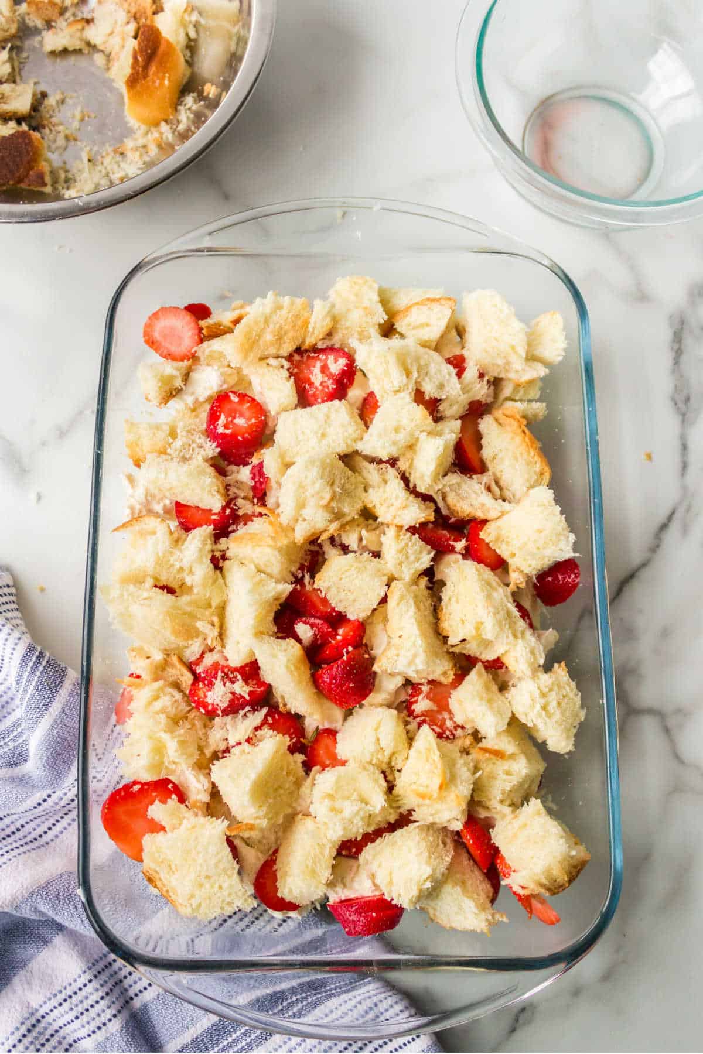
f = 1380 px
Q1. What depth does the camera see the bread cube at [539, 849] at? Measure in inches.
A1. 23.1

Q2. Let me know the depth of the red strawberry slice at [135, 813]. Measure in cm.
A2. 60.5

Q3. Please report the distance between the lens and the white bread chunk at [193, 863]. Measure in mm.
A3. 578

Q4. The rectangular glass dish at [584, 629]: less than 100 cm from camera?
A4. yep

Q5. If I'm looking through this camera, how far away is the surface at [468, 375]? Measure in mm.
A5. 637

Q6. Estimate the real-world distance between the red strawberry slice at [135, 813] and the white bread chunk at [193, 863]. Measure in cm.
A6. 4.3

